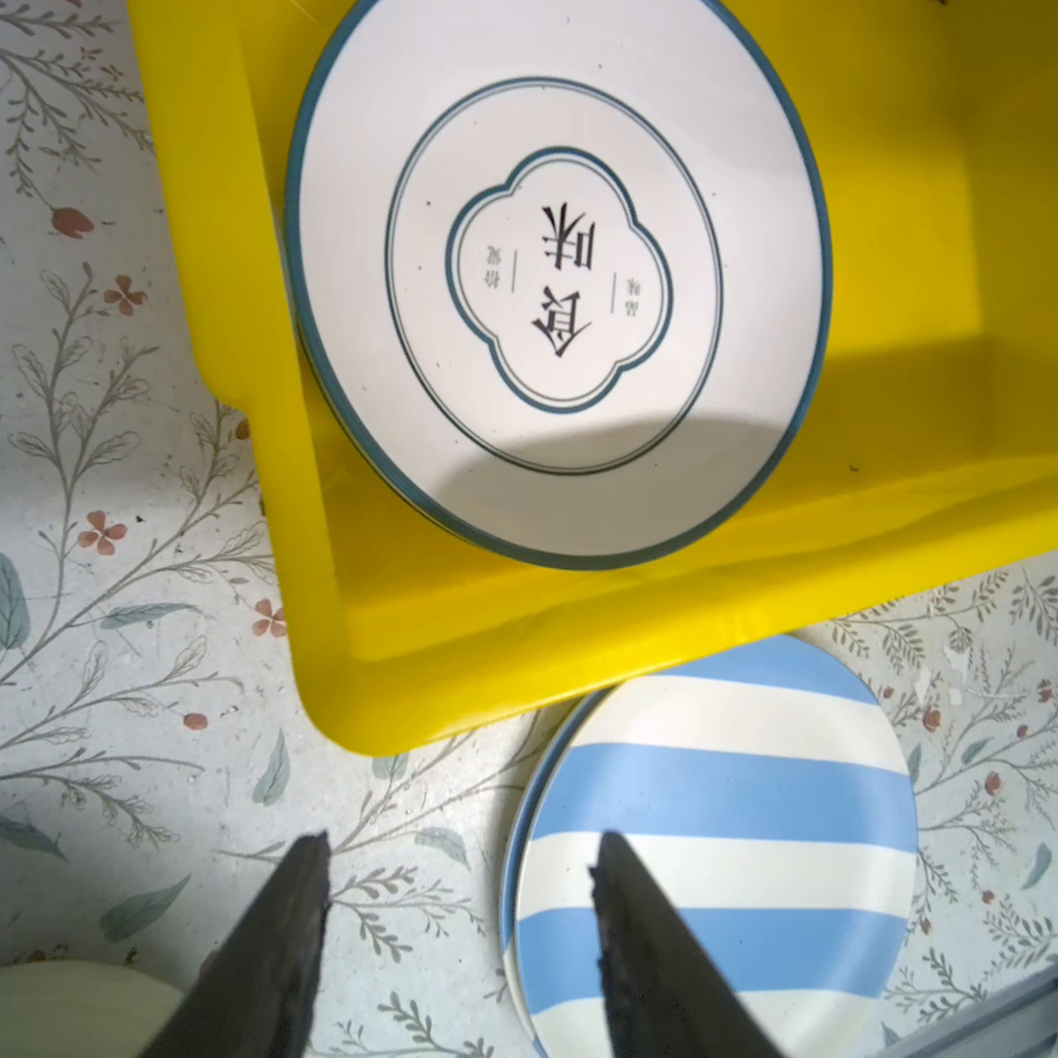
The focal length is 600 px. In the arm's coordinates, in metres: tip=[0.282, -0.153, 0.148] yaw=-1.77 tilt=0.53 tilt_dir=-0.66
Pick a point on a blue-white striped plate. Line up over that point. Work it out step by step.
Blue-white striped plate: at (725, 824)
Spot straight below the gripper: (357, 674)
Offset right in the image ≈ 0.162 m
Offset up in the image ≈ -0.071 m
Image right, in the arm's axes = (cos(yaw), sin(yaw)) = (cos(-1.77), sin(-1.77)) = (-0.198, -0.980)
Image up, in the arm's axes = (-sin(yaw), cos(yaw)) = (0.980, -0.198)
Move = offset right · image right + offset up · image up = 0.162 · (-0.198, -0.980) + (-0.071) · (0.980, -0.198) = (-0.102, -0.145) m
New position = tip + move = (0.282, -0.153) + (-0.102, -0.145) = (0.180, -0.298) m
Distance to move = √((-0.102)² + (-0.145)²) = 0.177 m
Lined up before the move (within 0.02 m)? 0.177 ≥ 0.02, so no
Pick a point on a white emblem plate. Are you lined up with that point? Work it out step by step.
White emblem plate: at (555, 275)
Spot straight below the gripper: (357, 674)
Offset right in the image ≈ 0.070 m
Offset up in the image ≈ 0.140 m
Image right, in the arm's axes = (cos(yaw), sin(yaw)) = (cos(-1.77), sin(-1.77)) = (-0.198, -0.980)
Image up, in the arm's axes = (-sin(yaw), cos(yaw)) = (0.980, -0.198)
Move = offset right · image right + offset up · image up = 0.070 · (-0.198, -0.980) + 0.140 · (0.980, -0.198) = (0.123, -0.096) m
New position = tip + move = (0.282, -0.153) + (0.123, -0.096) = (0.405, -0.249) m
Distance to move = √(0.123² + (-0.096)²) = 0.156 m
Lined up (within 0.02 m)? 0.156 ≥ 0.02, so no
